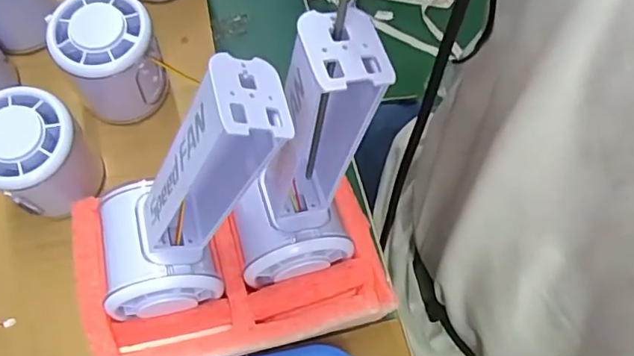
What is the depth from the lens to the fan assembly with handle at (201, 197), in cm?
22.3
